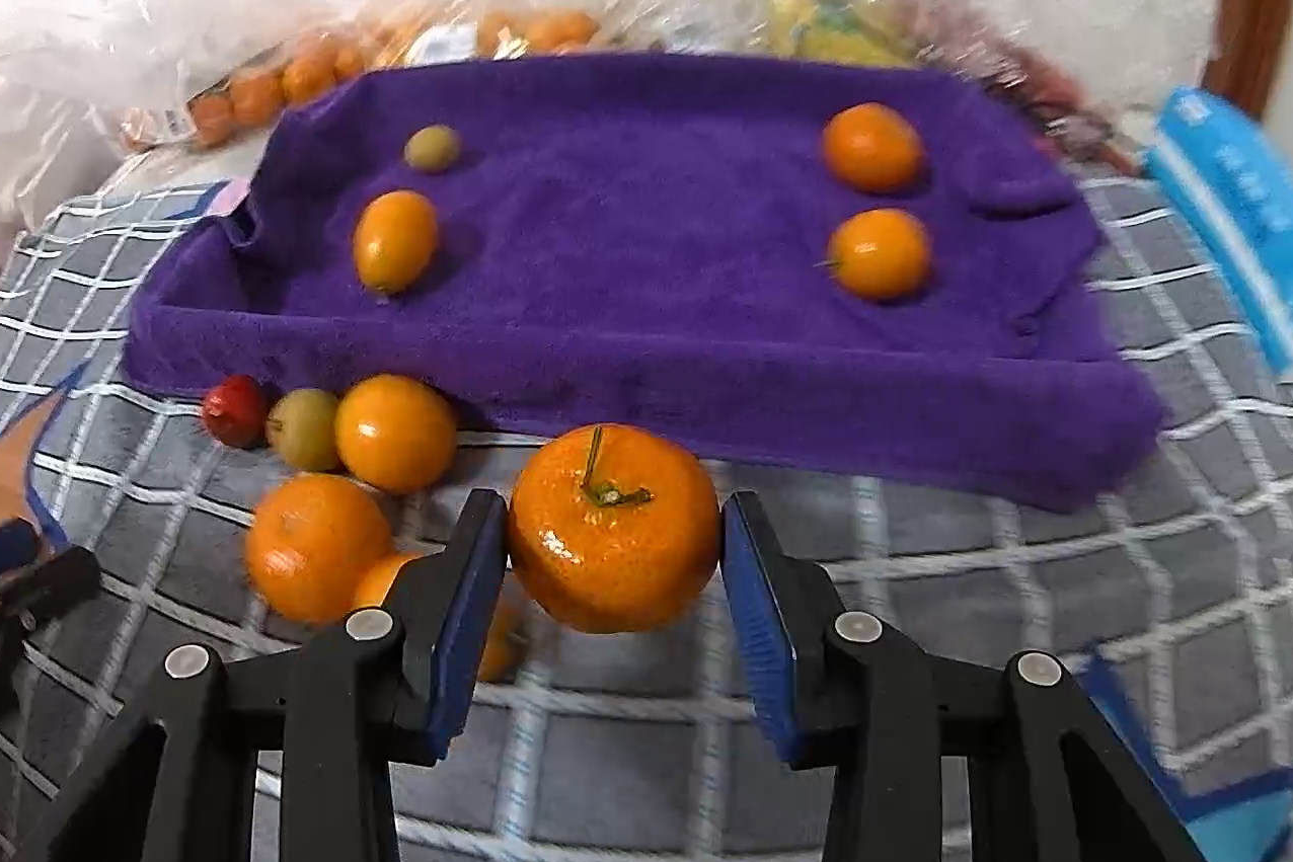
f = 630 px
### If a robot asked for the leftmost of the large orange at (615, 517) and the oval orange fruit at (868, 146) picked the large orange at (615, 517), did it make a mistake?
no

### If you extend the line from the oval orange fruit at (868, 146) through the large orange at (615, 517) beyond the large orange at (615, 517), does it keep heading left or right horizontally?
left

